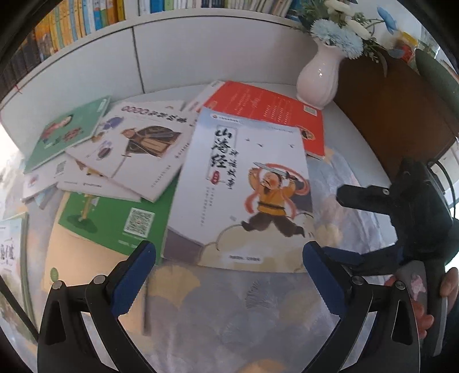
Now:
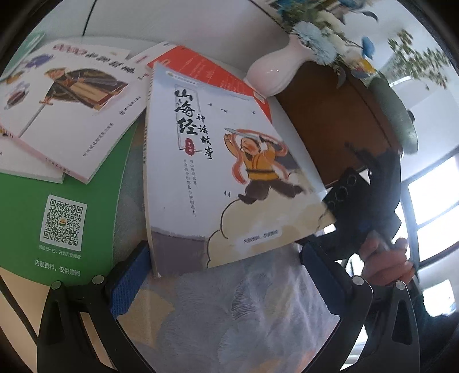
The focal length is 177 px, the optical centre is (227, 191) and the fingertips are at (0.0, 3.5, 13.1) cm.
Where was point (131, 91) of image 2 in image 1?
[184, 138]
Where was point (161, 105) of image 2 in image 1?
[200, 144]
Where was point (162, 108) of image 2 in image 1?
[200, 146]
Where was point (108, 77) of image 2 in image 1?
[166, 131]
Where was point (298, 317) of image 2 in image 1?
[322, 328]
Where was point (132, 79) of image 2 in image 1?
[185, 127]
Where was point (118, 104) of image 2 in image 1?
[174, 150]
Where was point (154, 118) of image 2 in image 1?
[191, 155]
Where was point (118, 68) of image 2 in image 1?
[174, 120]
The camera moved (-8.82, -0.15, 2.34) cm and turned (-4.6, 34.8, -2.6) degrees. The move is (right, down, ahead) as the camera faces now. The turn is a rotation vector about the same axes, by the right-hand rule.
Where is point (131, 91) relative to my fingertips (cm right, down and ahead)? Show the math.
In image 1: (184, 138)
Lens distortion: too large to triangulate
Depth by eye ≈ 13.1 cm
Right of the camera ≈ -9.2 cm
Down from the camera ≈ -9.7 cm
From the fingertips = (right, down, depth) - fingertips = (-9.2, -9.7, 13.1) - (0.0, 3.5, 13.1) = (-9.2, -13.2, 0.0) cm
Is that point where the fingertips would close? no
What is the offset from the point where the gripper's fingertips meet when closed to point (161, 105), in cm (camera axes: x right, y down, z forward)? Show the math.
In image 1: (200, 144)
Lens distortion: too large to triangulate
Depth by eye ≈ 15.0 cm
Right of the camera ≈ -6.4 cm
Down from the camera ≈ -8.5 cm
From the fingertips = (right, down, depth) - fingertips = (-6.4, -8.5, 15.0) - (0.0, 3.5, 13.1) = (-6.4, -12.0, 1.9) cm
Is that point where the fingertips would close? no
